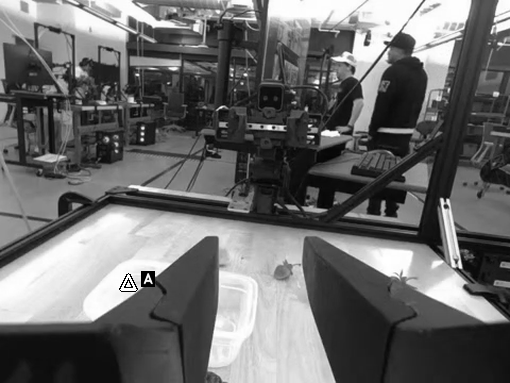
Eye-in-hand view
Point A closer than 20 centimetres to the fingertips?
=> No.
